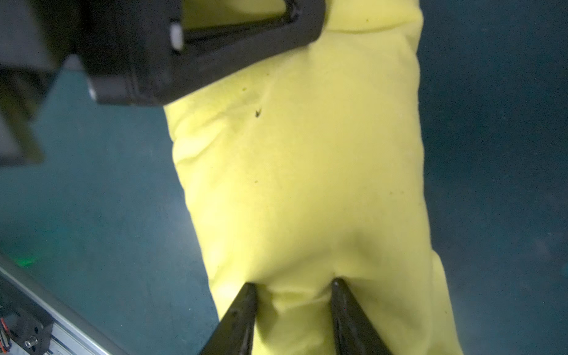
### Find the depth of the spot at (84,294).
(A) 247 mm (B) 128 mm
(A) 247 mm

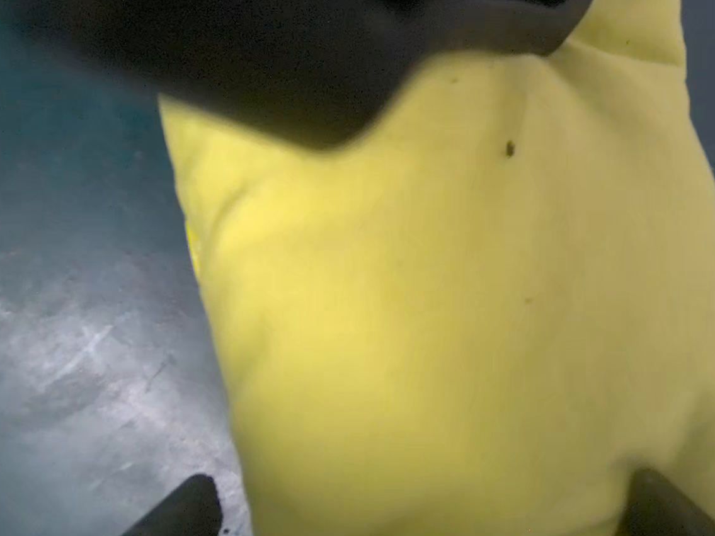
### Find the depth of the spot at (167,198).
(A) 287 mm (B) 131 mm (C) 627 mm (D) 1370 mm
(B) 131 mm

